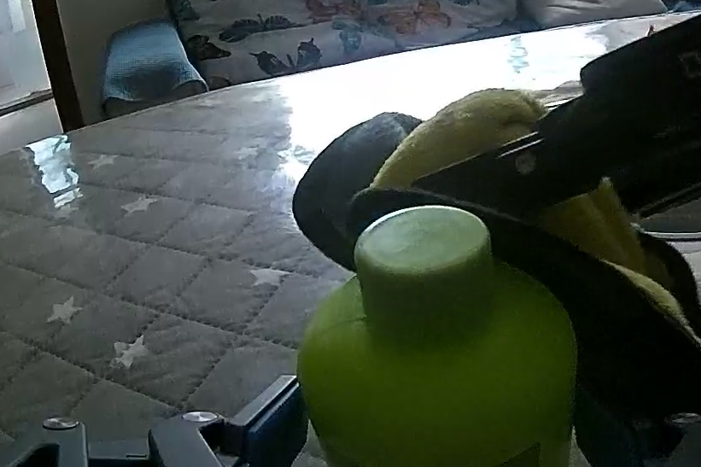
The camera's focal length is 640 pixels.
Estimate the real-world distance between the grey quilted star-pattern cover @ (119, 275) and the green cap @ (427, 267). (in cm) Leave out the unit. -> 29.3
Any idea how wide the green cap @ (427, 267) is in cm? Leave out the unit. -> 2.2
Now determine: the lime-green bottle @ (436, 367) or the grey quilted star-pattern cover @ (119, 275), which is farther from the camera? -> grey quilted star-pattern cover
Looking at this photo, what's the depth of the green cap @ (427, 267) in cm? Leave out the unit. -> 10.1
